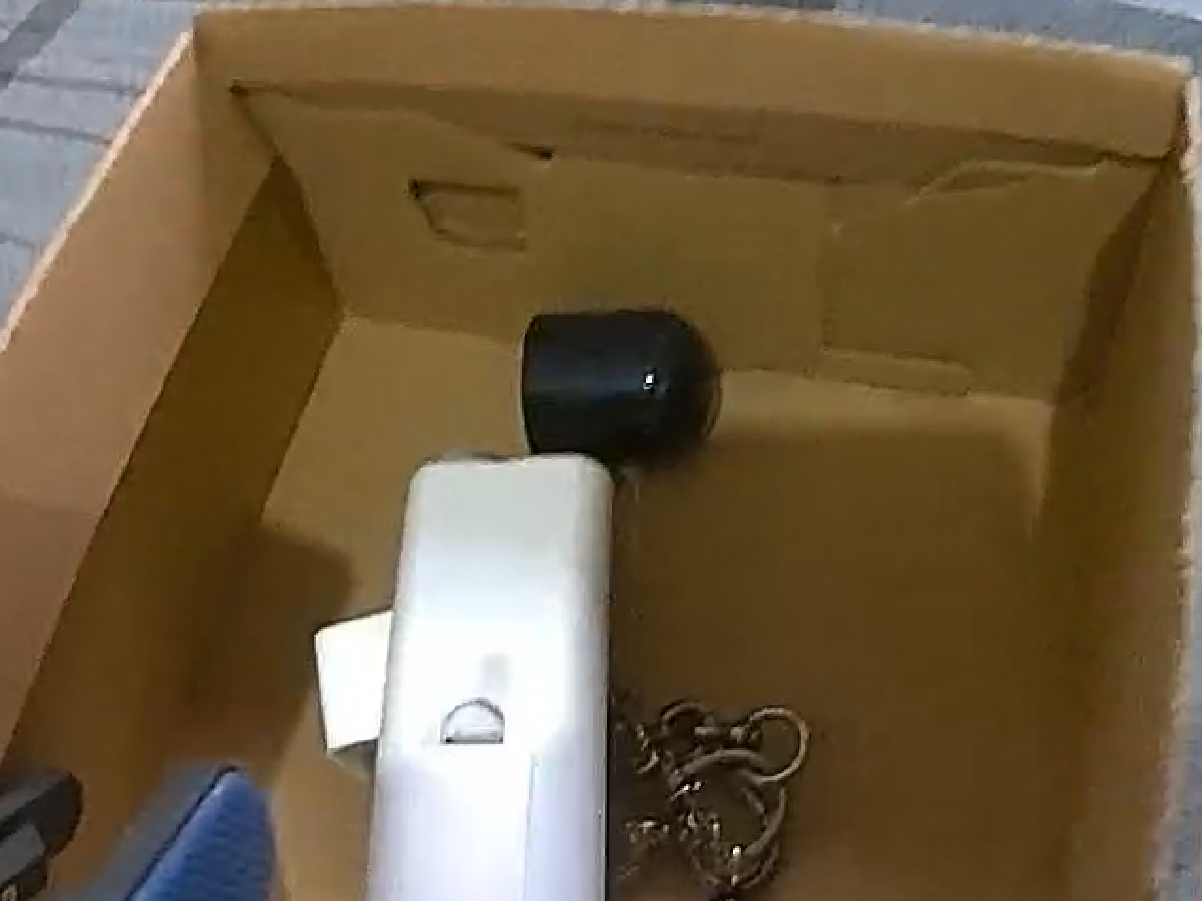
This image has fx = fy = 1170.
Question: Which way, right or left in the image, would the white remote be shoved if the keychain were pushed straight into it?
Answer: left

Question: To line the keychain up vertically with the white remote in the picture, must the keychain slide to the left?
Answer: yes

